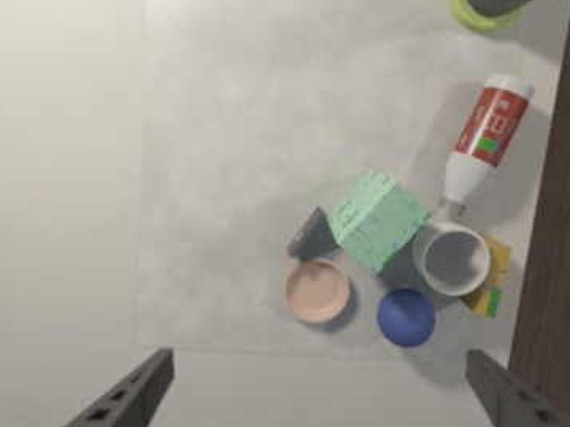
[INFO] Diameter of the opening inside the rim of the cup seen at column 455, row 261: 6.7 cm
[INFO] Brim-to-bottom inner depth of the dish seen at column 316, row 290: 1.2 cm
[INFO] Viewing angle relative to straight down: 11 degrees
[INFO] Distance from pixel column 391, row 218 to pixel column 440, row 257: 15.9 cm
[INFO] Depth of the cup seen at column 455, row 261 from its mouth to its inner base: 6.3 cm
